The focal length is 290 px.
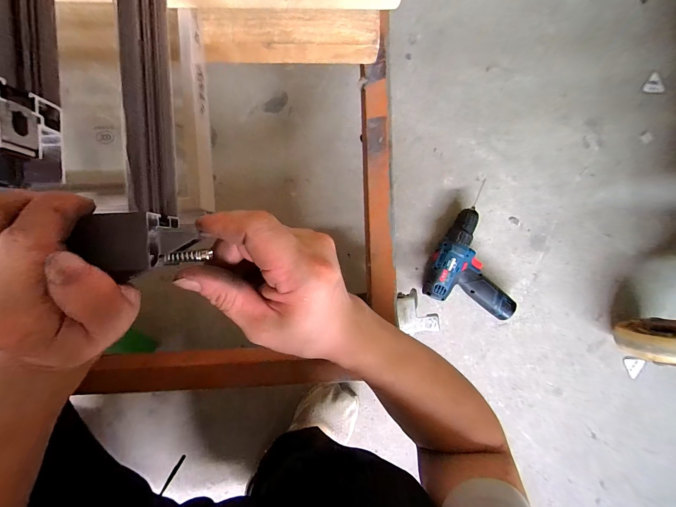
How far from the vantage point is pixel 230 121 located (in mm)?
554

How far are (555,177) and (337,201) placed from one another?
45.6 cm

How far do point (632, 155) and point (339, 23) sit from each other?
2.228 ft

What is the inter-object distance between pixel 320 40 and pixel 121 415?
0.740m

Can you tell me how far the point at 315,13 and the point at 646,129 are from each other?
0.746m

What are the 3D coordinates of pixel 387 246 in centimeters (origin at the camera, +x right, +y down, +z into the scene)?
(6.8, -1.0, 40.3)

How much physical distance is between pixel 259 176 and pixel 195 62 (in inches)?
10.31

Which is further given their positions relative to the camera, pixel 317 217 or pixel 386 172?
pixel 317 217

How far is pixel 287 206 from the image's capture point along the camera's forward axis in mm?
589

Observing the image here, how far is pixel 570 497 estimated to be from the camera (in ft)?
2.037

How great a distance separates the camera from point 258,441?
1.943 ft

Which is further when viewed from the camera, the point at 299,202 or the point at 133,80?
the point at 299,202

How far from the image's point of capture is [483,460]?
0.275 metres

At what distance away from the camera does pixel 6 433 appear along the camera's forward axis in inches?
7.50

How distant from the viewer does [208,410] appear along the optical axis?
0.573 meters

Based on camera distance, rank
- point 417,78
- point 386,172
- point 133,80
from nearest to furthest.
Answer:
point 133,80 → point 386,172 → point 417,78

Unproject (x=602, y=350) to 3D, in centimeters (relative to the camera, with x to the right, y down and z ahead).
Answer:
(55.9, 20.5, 61.8)

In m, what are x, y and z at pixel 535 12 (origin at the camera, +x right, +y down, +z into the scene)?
(0.393, -0.481, 0.582)

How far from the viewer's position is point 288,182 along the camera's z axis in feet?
1.925

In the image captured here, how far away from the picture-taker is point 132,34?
16.5 cm

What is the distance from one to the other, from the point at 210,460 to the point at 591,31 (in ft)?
3.781

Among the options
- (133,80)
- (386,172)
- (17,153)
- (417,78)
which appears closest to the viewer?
(17,153)
